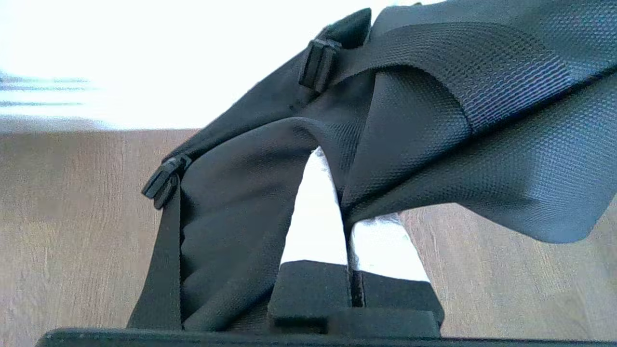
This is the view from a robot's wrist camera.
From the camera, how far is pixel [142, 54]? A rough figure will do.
20 inches

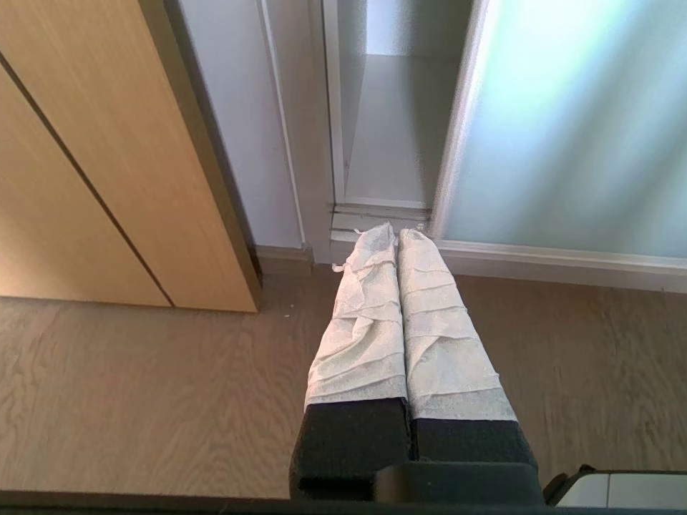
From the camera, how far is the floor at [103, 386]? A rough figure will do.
31 inches

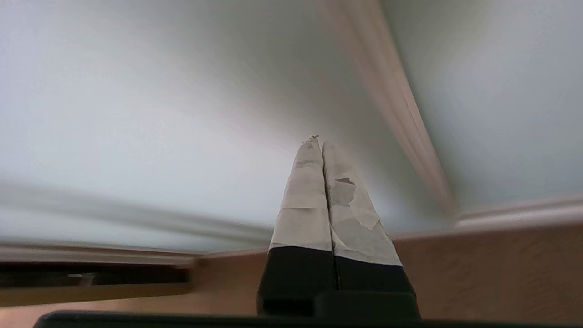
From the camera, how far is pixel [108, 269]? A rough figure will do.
37 inches

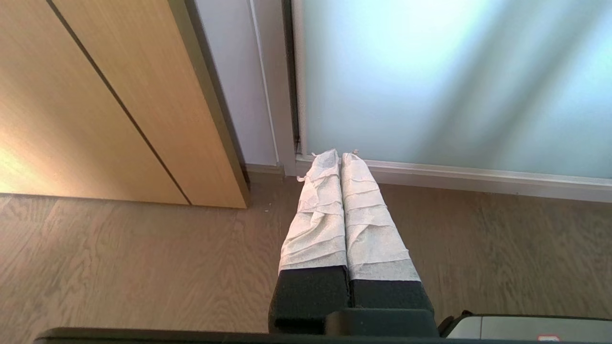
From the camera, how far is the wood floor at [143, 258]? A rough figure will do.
31 inches

